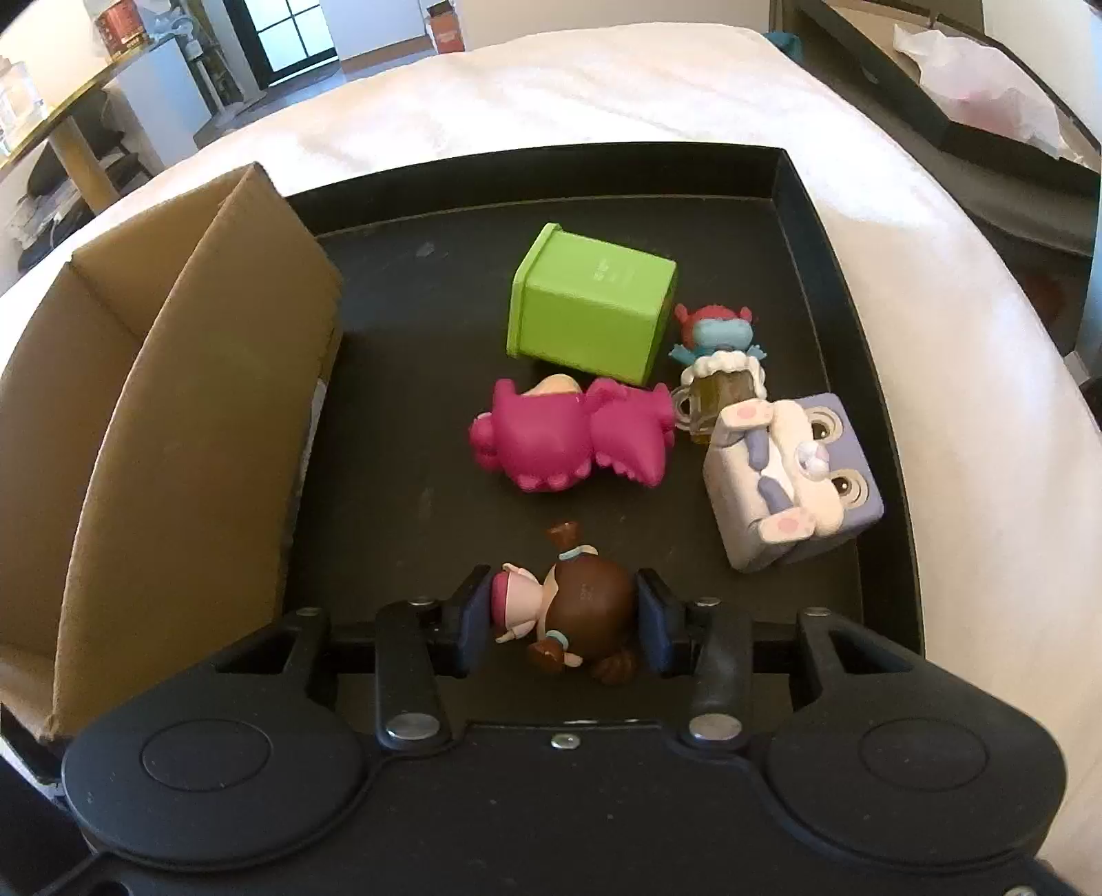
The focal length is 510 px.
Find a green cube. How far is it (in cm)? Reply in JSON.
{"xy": [591, 303], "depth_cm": 16.4}
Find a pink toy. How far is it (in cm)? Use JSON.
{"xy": [549, 433], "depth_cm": 15.8}
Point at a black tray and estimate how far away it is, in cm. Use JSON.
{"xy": [399, 511], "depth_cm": 18.3}
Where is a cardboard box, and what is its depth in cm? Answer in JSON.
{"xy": [158, 384], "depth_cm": 10.9}
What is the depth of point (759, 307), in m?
0.21
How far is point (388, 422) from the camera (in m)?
0.20
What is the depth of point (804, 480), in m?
0.13
